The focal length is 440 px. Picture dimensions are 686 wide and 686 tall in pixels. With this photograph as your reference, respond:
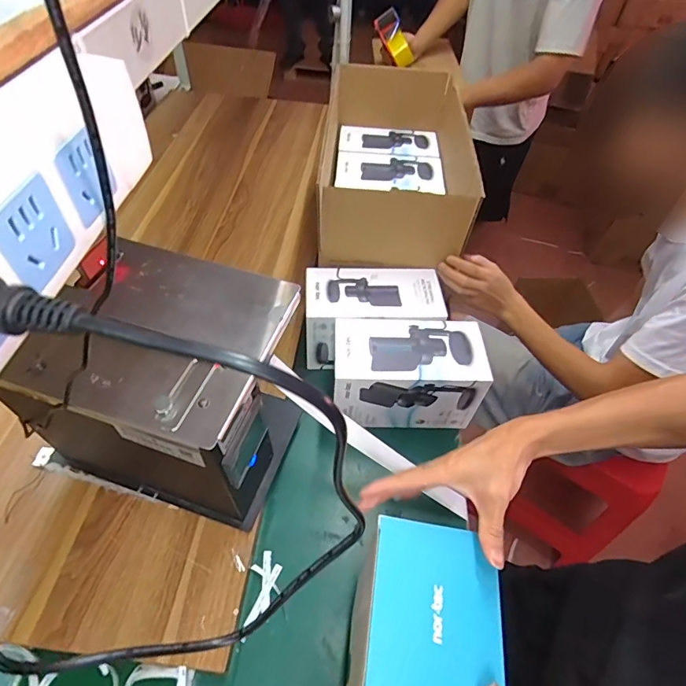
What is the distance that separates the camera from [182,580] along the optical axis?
22.51 inches

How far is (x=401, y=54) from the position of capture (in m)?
1.158

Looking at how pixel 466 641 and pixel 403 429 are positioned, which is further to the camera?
pixel 403 429

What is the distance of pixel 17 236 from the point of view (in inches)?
5.93

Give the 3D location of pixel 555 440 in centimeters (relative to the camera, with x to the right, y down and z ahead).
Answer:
(20.0, 9.1, 41.3)

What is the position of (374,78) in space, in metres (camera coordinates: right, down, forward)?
(0.070, -0.584, 0.967)

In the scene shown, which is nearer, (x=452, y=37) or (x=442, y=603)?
(x=442, y=603)

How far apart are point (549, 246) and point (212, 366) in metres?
2.114

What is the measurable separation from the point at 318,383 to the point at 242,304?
374 millimetres

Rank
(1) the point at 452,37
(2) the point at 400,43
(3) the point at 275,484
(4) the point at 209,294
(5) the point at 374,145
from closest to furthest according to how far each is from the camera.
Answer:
1. (4) the point at 209,294
2. (3) the point at 275,484
3. (5) the point at 374,145
4. (2) the point at 400,43
5. (1) the point at 452,37

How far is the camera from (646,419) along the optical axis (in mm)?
389

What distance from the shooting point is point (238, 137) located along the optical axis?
46.51 inches

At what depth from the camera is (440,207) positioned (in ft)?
2.281

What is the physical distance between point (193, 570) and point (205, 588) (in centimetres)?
2.9

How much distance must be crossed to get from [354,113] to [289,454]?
832mm

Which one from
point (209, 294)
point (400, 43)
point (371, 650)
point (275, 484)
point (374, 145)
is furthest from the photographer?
point (400, 43)

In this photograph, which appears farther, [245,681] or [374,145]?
[374,145]

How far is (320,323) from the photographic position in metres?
0.712

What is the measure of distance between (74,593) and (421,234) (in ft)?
2.334

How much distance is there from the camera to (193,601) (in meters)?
0.556

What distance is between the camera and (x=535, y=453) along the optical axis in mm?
417

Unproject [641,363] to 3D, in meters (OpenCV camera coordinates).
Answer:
(0.490, 0.033, 0.719)

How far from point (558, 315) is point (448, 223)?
110.8 centimetres
